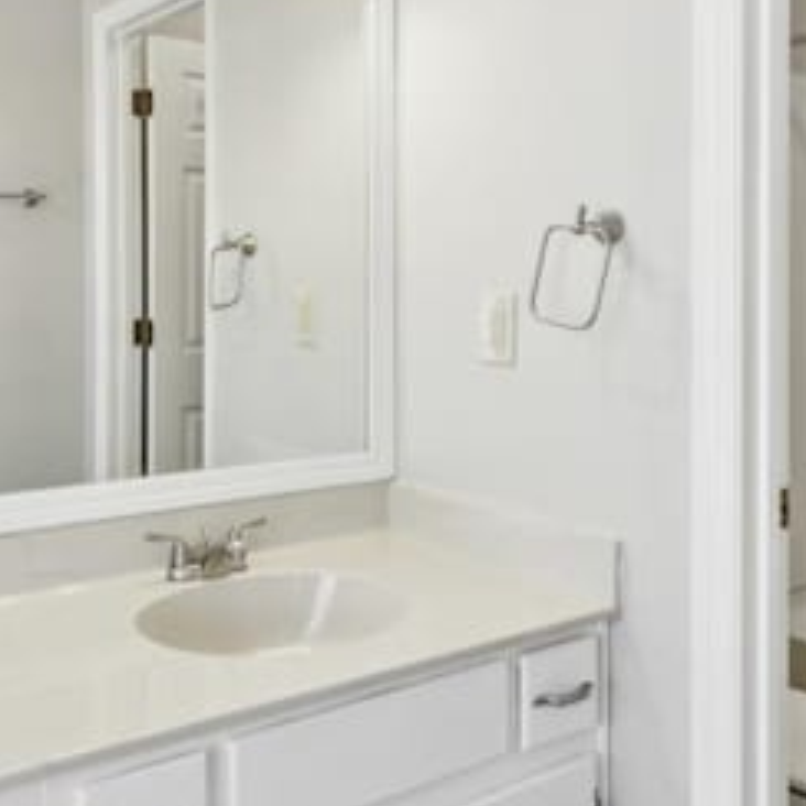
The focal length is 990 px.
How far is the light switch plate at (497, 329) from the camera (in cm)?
174.3
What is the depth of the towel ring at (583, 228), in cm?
157.2
